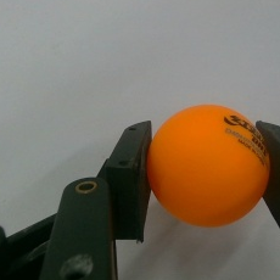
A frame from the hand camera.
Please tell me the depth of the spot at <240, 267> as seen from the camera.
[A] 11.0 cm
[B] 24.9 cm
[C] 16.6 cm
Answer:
A
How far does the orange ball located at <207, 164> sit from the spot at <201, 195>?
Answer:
0.8 cm
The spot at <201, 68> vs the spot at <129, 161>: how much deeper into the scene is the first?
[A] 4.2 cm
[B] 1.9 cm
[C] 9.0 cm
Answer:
C
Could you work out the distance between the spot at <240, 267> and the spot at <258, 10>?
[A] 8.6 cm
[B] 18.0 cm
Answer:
B
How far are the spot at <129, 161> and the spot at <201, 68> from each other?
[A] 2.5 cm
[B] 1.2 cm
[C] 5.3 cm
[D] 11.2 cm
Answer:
D
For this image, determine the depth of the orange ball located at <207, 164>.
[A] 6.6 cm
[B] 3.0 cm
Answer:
A
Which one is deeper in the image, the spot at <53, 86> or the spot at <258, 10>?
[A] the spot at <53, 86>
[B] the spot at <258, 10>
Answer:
B
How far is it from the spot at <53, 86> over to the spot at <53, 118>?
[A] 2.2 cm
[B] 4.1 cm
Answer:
A
